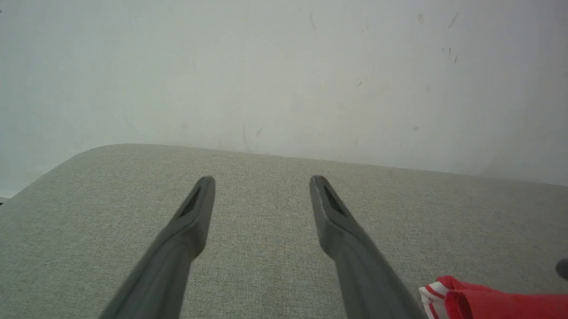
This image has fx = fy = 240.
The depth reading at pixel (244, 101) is 0.542 metres.
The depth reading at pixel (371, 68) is 0.503 metres.
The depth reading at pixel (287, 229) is 0.271 metres.
